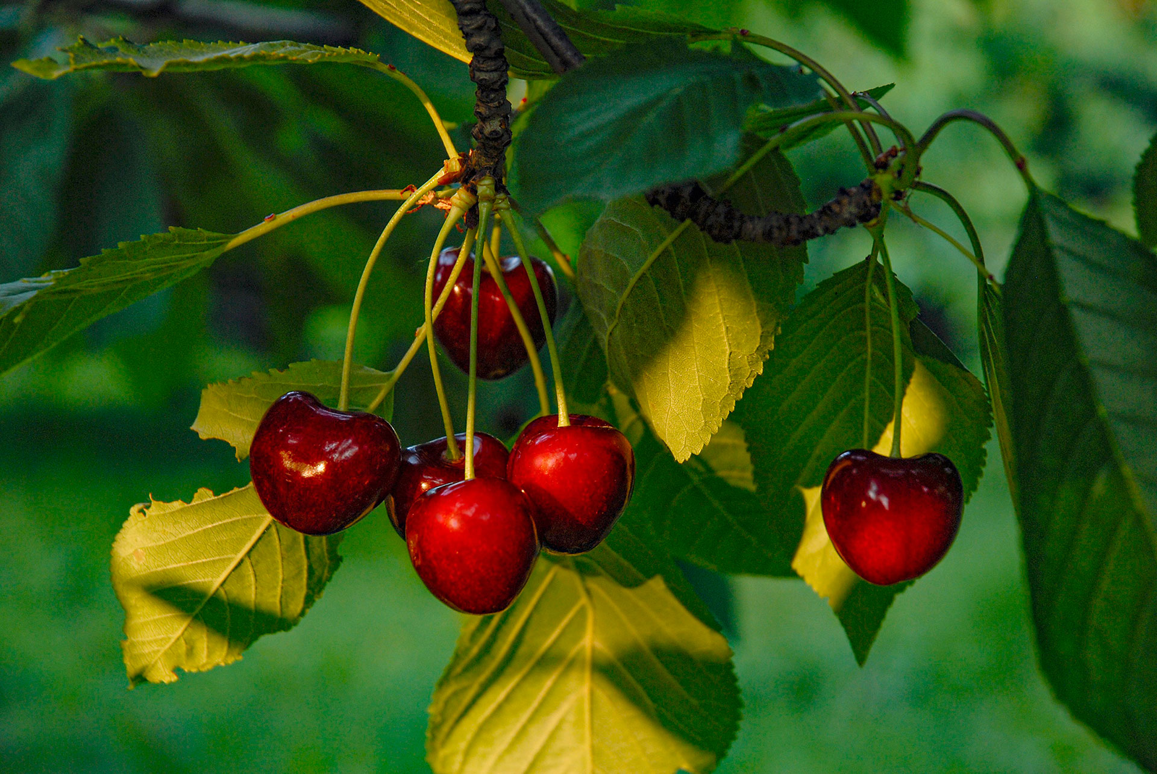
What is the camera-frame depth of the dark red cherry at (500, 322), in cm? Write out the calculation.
Opposite edges: (501, 257), (501, 378)
Physical size across the line of sight ≈ 2.1 cm
Apparent size = 378 − 257 = 121 px
Focal length ≈ 4210 px
Distance = focal length × physical size / apparent size = 4210 × 2.1 / 121 = 73.1 cm
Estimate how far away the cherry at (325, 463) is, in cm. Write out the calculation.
Opposite edges: (249, 462), (400, 462)
Physical size across the line of sight ≈ 2.5 cm
Apparent size = 400 − 249 = 151 px
Distance = focal length × physical size / apparent size = 4210 × 2.5 / 151 = 69.7 cm
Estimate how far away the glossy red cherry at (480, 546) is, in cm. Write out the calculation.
Opposite edges: (476, 477), (475, 614)
Physical size across the line of sight ≈ 2.2 cm
Apparent size = √((476 − 475)² + (614 − 477)²) = 137 px
Distance = focal length × physical size / apparent size = 4210 × 2.2 / 137 = 67.6 cm
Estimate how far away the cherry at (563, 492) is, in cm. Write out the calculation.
Opposite edges: (570, 414), (570, 553)
Physical size across the line of sight ≈ 2.3 cm
Apparent size = 553 − 414 = 139 px
Distance = focal length × physical size / apparent size = 4210 × 2.3 / 139 = 69.7 cm
